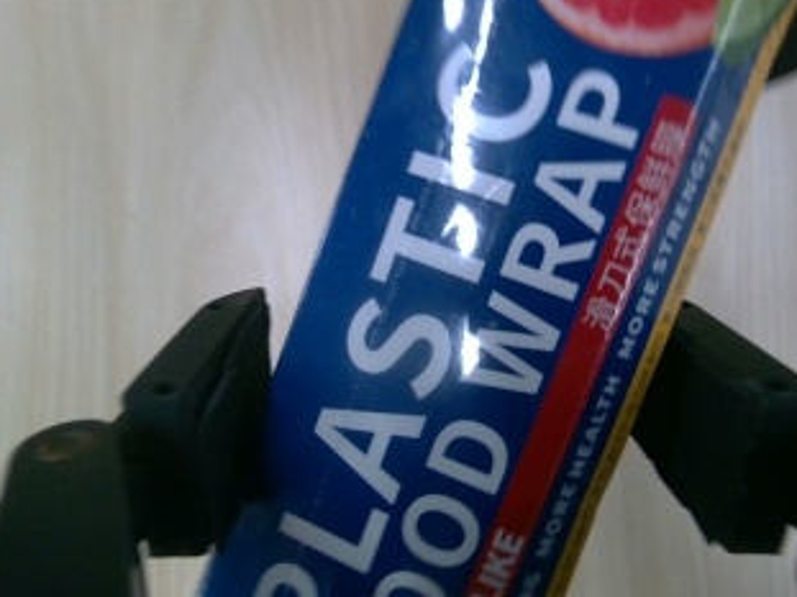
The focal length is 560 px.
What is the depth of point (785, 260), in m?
0.196
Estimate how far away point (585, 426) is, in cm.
6.6
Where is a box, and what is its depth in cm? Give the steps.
Pixel: (488, 301)
Edge pixels: (332, 225), (660, 350)
Size in the image = √((660 − 332)² + (350 − 225)²) = 351 px
Actual size ≈ 4.2 cm
Distance from the camera = focal length × actual size / size in the image = 560 × 4.2 / 351 = 6.7 cm
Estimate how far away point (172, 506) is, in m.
0.069
